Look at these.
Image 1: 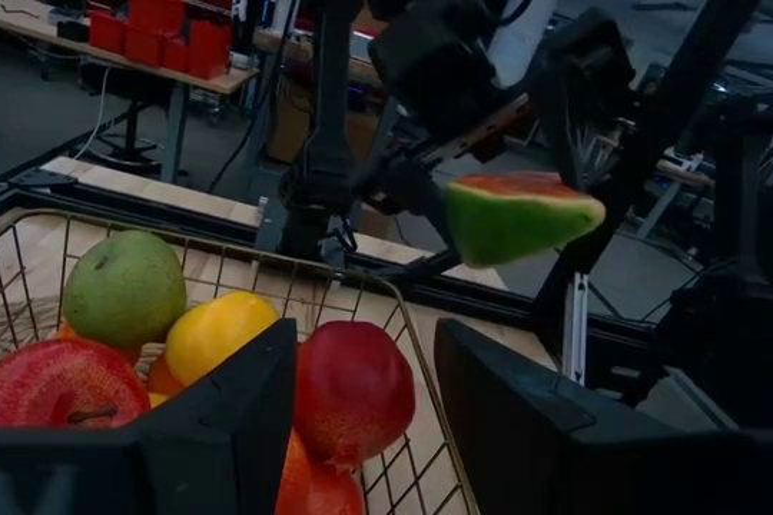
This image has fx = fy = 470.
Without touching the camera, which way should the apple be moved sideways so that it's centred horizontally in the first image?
right

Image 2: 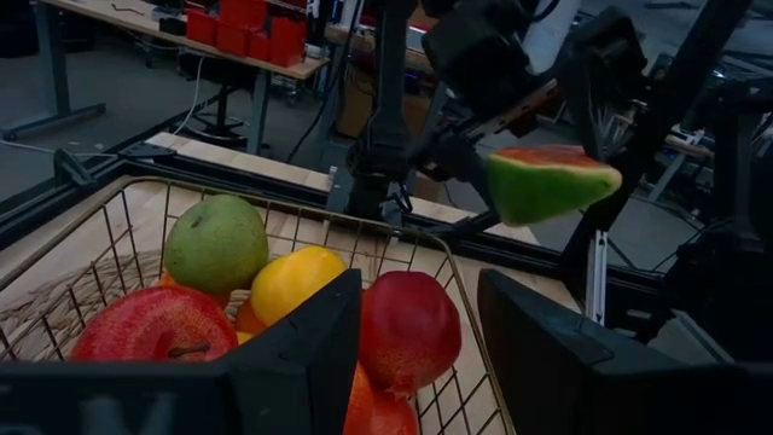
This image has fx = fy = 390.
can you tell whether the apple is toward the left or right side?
left

